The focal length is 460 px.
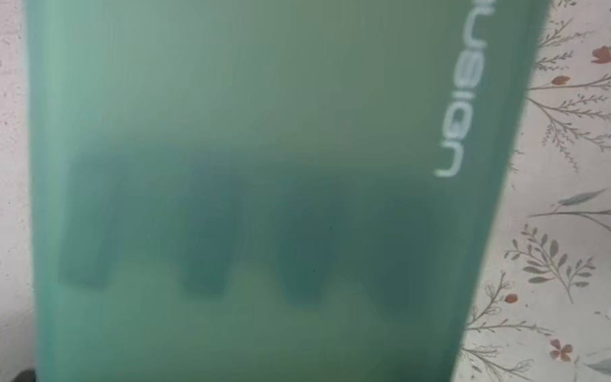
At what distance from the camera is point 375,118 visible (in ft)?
0.216

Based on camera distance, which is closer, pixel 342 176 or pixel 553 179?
pixel 342 176

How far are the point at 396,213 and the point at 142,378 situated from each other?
47 millimetres

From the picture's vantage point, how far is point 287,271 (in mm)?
72

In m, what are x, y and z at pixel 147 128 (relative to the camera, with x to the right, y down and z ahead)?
(-0.022, -0.008, 0.061)

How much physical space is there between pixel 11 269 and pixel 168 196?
66.8cm

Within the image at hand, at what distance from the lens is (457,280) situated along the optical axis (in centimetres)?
7.7

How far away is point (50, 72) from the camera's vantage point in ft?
0.183

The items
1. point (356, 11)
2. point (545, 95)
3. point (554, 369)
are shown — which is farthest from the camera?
point (545, 95)

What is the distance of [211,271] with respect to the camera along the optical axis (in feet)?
0.228

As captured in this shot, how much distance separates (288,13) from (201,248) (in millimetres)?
34

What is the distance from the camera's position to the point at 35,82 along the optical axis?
0.056m

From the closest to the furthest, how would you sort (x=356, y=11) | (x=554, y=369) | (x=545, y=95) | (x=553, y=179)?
1. (x=356, y=11)
2. (x=554, y=369)
3. (x=553, y=179)
4. (x=545, y=95)

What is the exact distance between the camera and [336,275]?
0.073m

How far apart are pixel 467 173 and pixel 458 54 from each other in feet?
0.054

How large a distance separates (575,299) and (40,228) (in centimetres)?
35.2

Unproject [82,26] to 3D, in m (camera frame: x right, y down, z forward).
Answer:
(-0.030, -0.020, 0.055)

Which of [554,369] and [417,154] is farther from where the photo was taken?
[554,369]

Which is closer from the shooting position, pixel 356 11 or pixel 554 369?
pixel 356 11

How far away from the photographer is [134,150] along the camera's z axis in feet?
0.202

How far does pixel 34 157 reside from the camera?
6.0cm

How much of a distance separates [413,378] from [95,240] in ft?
0.181

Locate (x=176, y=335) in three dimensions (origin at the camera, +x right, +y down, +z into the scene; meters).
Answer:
(-0.021, 0.021, 0.072)
